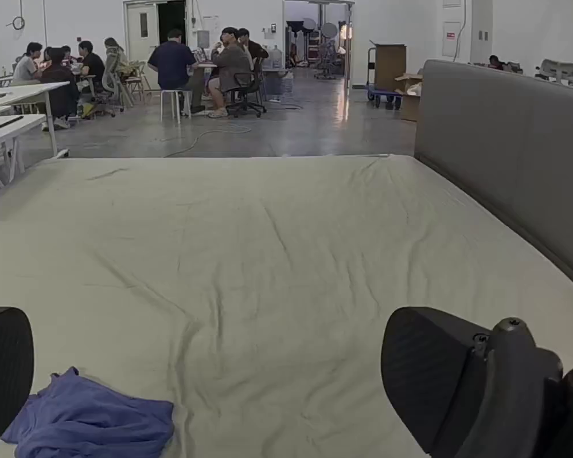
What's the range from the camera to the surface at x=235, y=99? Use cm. 448.8 centimetres
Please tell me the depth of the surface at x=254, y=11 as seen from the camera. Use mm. 5841 millimetres
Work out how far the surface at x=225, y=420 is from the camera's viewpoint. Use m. 0.491 metres
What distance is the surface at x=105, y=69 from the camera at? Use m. 3.873 metres
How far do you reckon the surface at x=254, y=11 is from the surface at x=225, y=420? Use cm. 724.6 centimetres
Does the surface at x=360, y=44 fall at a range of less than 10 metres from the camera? Yes
